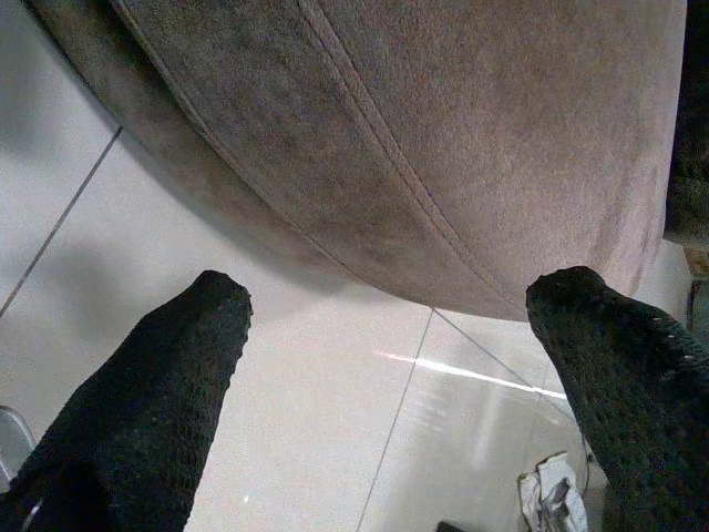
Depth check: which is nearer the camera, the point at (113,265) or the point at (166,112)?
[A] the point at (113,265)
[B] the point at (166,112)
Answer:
B
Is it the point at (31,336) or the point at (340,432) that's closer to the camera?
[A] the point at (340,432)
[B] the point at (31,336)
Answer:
B
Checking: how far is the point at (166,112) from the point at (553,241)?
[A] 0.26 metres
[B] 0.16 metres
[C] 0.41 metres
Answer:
A
